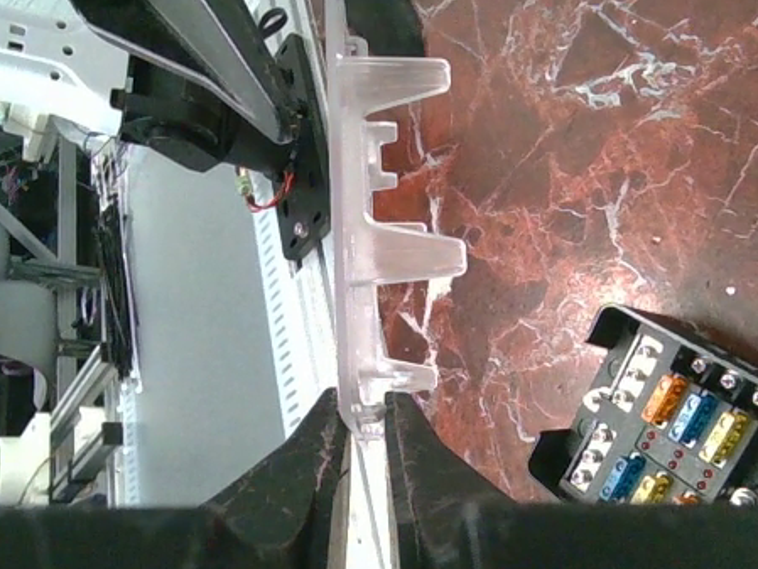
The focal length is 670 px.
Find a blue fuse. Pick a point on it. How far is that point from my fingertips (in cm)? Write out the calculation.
Where the fingertips would meet: at (348, 399), depth: about 14.9 cm
Blue fuse: at (698, 411), depth: about 23.3 cm
Ahead = object depth - fingertip depth = 23.3 - 14.9 = 8.4 cm
Right of the fingertips: about 12.0 cm
Down from the fingertips: about 1.4 cm
Total distance = sqrt(ahead^2 + right^2 + down^2) = sqrt(8.4^2 + 12.0^2 + 1.4^2) = 14.7 cm
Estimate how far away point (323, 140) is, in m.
0.508
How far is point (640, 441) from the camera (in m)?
0.255
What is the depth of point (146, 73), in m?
0.446
